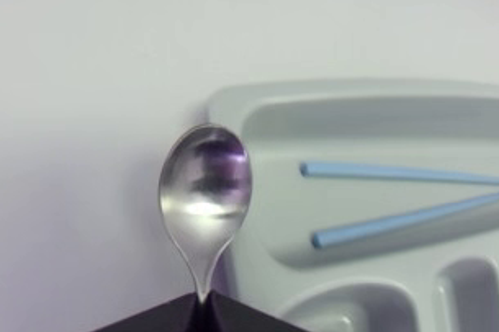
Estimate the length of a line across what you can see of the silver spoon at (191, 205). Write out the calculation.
Physical size ≈ 2.5 cm
Edge pixels: (160, 190), (238, 228)
Size in pixels = √((238 - 160)² + (228 - 190)²) = 87 px
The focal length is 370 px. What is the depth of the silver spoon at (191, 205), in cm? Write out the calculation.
Depth = focal length · physical size / size in pixels = 370 · 2.5 / 87 = 10.6 cm
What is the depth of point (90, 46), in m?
0.202
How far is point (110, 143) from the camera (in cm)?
18.0
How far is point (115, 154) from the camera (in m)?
0.178
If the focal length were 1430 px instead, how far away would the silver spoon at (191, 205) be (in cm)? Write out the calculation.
Depth = focal length · physical size / size in pixels = 1430 · 2.5 / 87 = 41.1 cm
